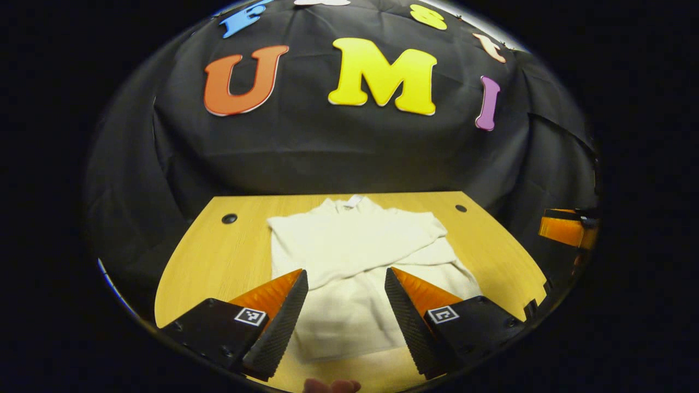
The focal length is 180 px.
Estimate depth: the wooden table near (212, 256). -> Roughly 31.5 cm
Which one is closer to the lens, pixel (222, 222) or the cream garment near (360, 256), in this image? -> The cream garment near (360, 256)
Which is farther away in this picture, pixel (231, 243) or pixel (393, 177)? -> Pixel (393, 177)
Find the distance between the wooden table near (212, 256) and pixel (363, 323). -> Roughly 38.0 cm
